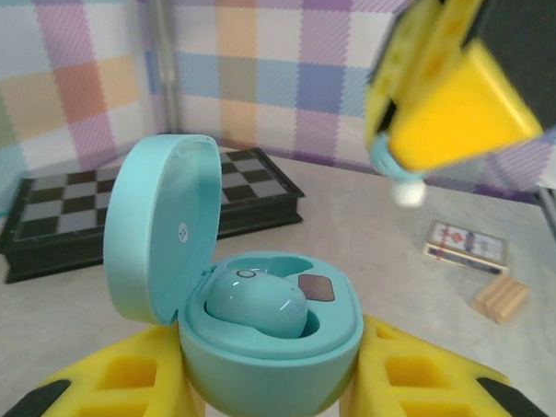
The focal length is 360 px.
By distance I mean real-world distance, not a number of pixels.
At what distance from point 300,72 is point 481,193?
401mm

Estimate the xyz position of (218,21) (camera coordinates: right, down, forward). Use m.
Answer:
(-0.116, -0.365, 0.696)

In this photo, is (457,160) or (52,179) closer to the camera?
(457,160)

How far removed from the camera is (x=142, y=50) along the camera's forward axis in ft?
2.345

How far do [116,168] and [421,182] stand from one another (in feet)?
1.664

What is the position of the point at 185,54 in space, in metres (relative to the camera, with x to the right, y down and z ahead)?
(-0.196, -0.326, 0.755)

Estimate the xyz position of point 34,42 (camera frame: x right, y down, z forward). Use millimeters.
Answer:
(-357, -243, 513)

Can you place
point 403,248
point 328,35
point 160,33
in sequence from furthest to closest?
point 160,33, point 328,35, point 403,248

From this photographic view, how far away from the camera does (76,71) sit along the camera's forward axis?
0.587 meters

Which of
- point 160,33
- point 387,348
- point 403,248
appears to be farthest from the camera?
point 160,33

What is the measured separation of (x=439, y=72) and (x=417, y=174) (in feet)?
0.107

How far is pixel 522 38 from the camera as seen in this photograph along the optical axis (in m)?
0.097

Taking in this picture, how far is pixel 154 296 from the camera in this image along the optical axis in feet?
0.220

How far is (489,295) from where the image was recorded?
37.2 centimetres

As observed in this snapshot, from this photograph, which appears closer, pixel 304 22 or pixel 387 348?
pixel 387 348

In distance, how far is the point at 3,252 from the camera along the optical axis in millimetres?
361

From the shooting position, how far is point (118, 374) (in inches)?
2.60

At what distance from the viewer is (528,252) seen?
0.459 meters

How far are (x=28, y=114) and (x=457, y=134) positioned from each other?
0.609 meters

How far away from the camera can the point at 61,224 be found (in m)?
0.406

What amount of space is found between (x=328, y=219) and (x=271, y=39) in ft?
1.255

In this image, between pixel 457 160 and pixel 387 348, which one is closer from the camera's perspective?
pixel 387 348

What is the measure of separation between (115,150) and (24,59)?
0.226 metres
